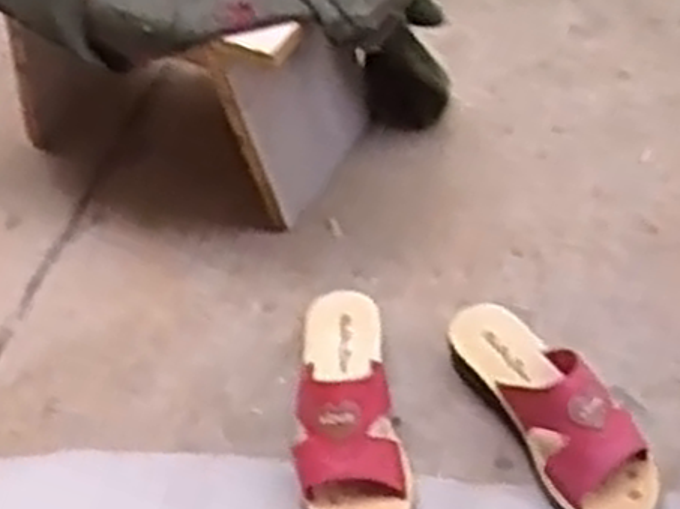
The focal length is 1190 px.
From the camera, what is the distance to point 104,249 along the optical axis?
1.136 m

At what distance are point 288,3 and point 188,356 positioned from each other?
321 millimetres

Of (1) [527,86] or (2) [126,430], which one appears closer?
(2) [126,430]

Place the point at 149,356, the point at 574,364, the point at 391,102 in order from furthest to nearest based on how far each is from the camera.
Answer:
the point at 391,102, the point at 149,356, the point at 574,364

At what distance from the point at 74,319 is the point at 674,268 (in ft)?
1.790

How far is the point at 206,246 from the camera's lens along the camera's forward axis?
3.712 feet

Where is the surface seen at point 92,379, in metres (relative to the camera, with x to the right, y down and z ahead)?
(-0.217, 0.109, 1.049)

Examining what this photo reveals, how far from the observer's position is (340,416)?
2.966ft

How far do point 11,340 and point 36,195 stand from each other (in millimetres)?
172

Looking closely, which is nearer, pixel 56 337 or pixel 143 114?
pixel 56 337

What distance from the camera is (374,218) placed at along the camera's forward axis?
1.133 m

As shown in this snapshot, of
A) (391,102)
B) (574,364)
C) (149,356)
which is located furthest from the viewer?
(391,102)

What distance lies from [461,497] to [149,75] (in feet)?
1.896

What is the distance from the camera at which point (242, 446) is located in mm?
1000

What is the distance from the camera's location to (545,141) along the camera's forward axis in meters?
1.181

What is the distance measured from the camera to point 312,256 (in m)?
1.110

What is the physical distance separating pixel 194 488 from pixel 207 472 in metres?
0.019

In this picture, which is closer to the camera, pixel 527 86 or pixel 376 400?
pixel 376 400

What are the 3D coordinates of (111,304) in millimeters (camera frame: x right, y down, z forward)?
(-208, 46, 1097)

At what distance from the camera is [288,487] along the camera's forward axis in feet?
3.078

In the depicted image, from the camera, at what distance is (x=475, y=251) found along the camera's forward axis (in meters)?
1.093

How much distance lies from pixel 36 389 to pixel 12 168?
265 mm

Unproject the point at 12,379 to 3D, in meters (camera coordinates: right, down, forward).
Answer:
(-0.286, 0.109, 1.049)
